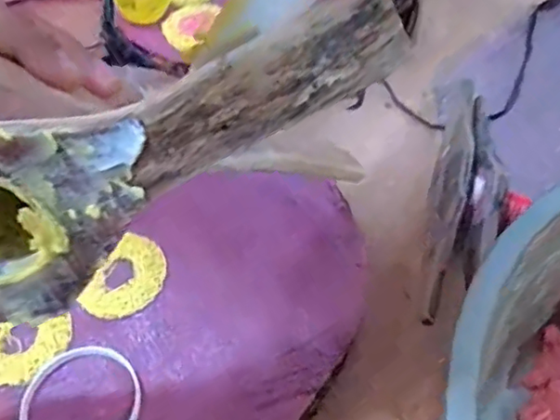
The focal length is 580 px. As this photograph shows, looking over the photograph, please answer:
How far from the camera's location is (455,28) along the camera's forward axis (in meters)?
0.666

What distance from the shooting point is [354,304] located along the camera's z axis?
1.599 feet

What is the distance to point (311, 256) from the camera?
52.0cm

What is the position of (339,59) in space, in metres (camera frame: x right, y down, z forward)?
(0.017, -0.042, 0.163)

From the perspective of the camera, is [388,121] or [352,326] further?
[388,121]

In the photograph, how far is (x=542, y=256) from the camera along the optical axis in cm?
38.7

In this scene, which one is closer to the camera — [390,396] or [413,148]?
[390,396]

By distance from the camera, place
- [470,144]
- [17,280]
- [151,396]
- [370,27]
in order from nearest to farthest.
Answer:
1. [370,27]
2. [17,280]
3. [151,396]
4. [470,144]

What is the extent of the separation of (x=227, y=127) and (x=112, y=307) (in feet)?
1.209

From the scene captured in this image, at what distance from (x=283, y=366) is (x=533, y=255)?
206 millimetres

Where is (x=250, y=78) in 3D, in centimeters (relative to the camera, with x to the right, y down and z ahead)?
(-0.8, -3.7, 16.4)

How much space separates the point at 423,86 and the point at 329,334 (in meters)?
0.301

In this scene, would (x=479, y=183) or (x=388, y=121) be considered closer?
(x=479, y=183)

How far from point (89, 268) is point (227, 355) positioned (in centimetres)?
30.6

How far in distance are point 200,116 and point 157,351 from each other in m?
0.356

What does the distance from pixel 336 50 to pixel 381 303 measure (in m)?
0.351

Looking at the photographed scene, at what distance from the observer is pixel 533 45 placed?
0.648m

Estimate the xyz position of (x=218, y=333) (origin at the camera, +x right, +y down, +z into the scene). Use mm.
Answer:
(-52, 103, 494)

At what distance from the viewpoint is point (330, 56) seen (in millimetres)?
161

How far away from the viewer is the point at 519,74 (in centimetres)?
63.2

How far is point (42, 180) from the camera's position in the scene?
17.4 centimetres

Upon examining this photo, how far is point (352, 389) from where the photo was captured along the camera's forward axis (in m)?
0.467

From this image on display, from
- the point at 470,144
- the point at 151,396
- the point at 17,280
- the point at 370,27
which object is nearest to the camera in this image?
the point at 370,27
